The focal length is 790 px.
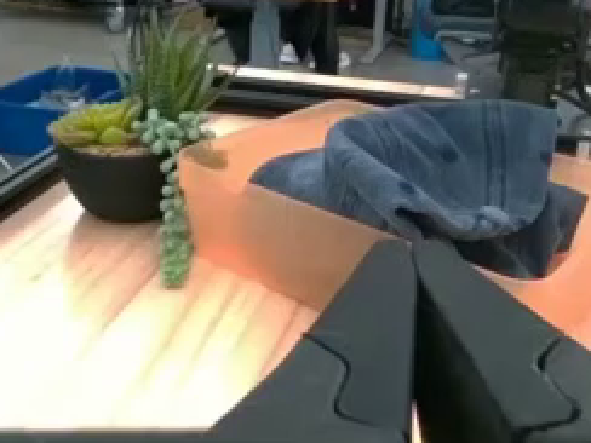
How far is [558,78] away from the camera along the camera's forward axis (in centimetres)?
71.2

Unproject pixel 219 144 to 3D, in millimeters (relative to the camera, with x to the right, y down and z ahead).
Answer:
(-52, -54, 545)

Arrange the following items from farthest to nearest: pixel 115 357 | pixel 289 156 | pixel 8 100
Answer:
pixel 8 100, pixel 289 156, pixel 115 357

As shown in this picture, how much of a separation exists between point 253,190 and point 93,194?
0.14 metres

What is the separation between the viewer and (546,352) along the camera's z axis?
0.235 ft

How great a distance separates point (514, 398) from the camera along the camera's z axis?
0.211ft

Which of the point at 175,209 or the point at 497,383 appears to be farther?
the point at 175,209

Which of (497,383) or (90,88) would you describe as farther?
(90,88)

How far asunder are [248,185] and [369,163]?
76mm

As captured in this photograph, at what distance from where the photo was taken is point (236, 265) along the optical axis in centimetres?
50.2

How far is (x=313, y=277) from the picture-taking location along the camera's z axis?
1.502 ft

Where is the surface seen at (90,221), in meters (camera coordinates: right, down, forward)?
(-0.144, -0.001, 0.566)

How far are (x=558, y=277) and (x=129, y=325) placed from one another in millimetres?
239

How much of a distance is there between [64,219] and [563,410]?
1.756 ft

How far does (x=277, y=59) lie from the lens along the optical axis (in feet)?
8.79

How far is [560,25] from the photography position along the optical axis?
2.178 feet

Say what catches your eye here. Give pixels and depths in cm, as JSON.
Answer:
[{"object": "hat", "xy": [468, 175], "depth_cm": 48.3}]

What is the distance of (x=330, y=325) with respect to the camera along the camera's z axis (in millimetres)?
80
